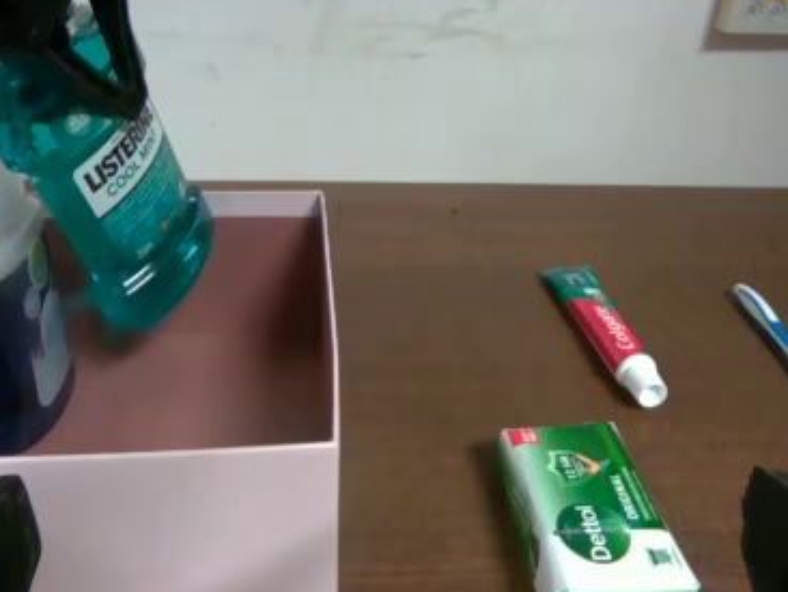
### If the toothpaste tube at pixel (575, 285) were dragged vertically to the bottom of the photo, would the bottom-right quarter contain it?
Yes

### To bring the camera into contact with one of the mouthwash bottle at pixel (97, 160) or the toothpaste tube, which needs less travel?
The mouthwash bottle

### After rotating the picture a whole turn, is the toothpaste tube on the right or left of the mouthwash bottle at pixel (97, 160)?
Right

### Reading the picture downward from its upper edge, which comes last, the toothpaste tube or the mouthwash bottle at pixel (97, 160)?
The toothpaste tube

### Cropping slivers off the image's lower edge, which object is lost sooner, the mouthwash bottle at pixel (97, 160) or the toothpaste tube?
The toothpaste tube

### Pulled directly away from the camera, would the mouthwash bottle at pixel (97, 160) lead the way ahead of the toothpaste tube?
No

